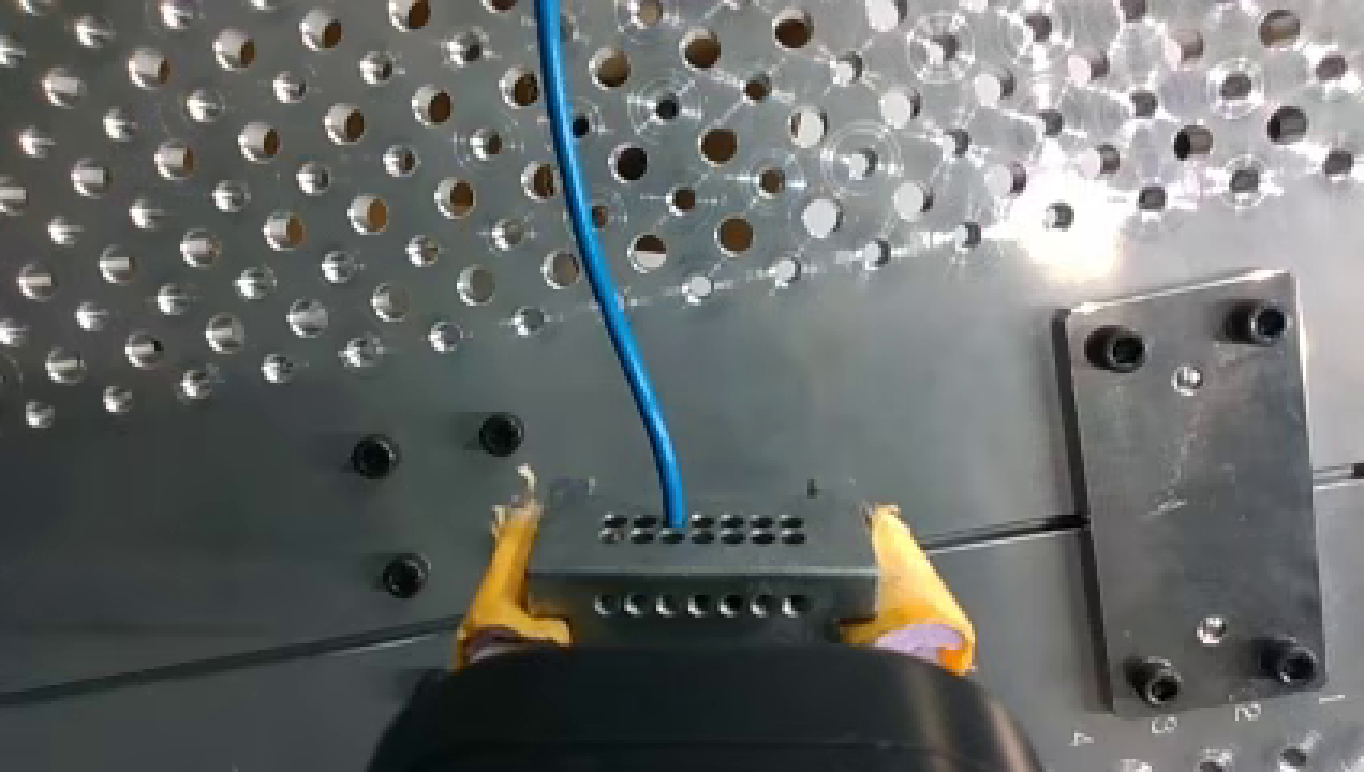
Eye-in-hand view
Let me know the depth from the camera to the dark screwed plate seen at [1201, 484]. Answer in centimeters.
22.1
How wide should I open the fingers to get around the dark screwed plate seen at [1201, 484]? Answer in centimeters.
5.2
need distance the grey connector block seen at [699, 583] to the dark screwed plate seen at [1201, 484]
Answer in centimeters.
16.2
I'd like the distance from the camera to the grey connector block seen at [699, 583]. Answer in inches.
4.2
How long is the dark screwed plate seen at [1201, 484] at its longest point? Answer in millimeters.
101
